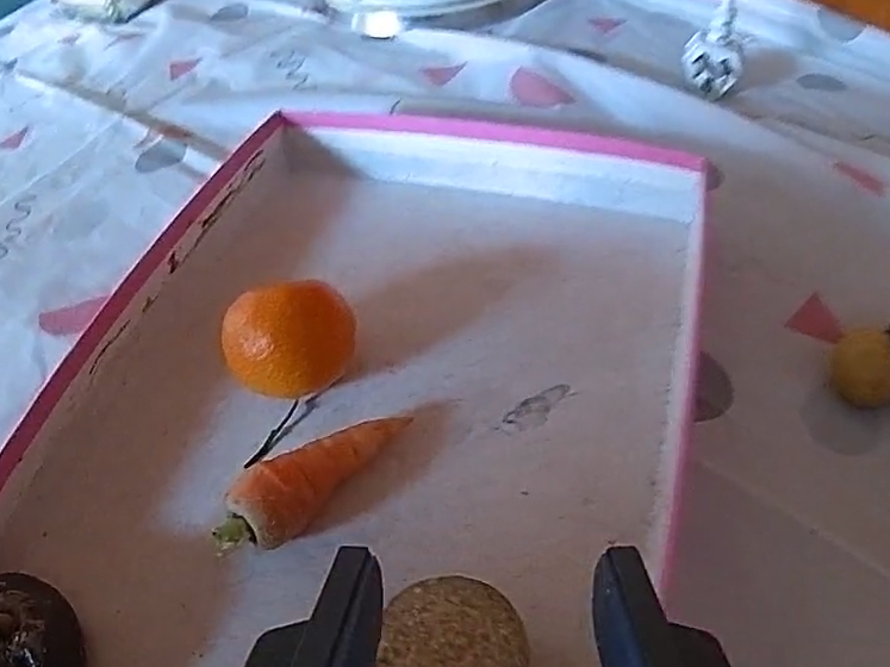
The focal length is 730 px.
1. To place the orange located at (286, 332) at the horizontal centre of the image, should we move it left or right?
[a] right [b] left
[a]
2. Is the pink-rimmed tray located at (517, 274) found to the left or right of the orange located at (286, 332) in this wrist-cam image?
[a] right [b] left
[a]
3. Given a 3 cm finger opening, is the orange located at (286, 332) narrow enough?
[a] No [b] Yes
[a]
